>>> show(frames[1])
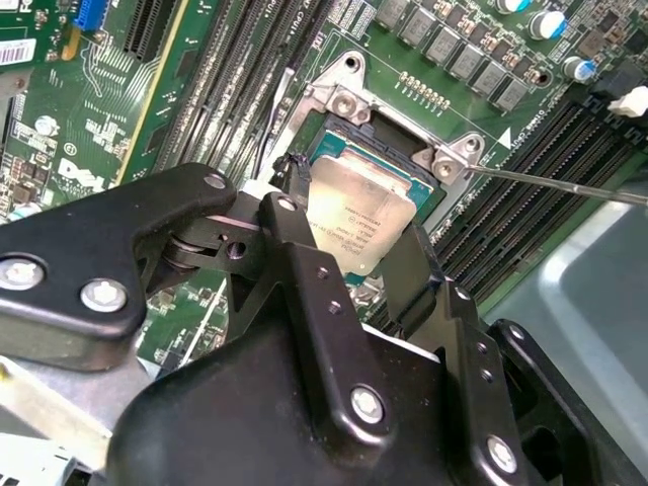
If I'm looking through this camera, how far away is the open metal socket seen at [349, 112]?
15 centimetres

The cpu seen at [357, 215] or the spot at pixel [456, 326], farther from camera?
The cpu seen at [357, 215]

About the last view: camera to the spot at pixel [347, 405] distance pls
6 centimetres

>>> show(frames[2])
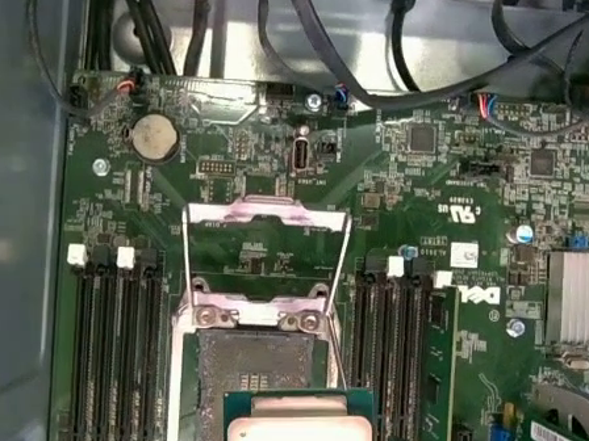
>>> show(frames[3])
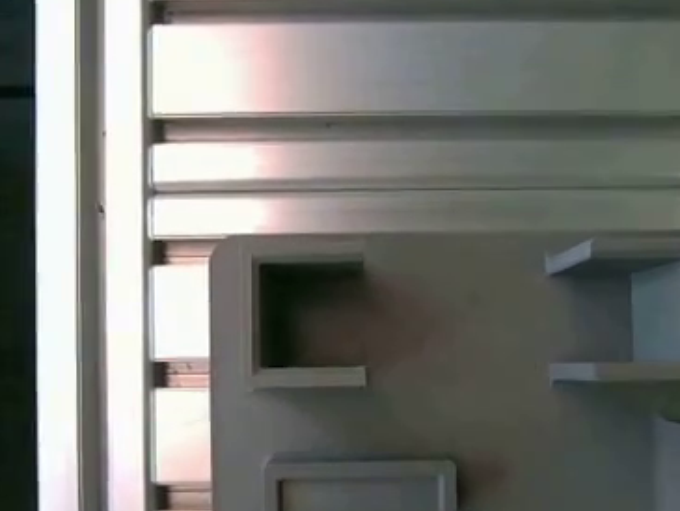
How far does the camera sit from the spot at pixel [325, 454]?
23 centimetres

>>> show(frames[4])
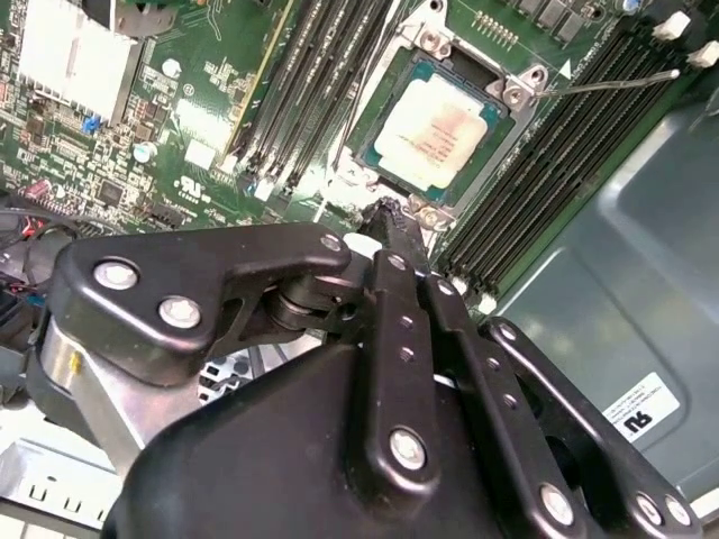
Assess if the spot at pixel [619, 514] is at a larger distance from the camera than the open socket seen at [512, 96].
No

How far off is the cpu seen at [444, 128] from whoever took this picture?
21 centimetres

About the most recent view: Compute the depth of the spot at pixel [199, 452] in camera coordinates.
6 centimetres

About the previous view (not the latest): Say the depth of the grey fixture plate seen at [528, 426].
23 centimetres

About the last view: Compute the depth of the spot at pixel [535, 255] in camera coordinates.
25 centimetres

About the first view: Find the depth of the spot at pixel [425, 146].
16 centimetres

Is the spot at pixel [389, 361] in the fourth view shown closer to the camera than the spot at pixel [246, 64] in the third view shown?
Yes

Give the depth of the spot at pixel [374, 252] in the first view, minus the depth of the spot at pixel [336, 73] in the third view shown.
-9 centimetres

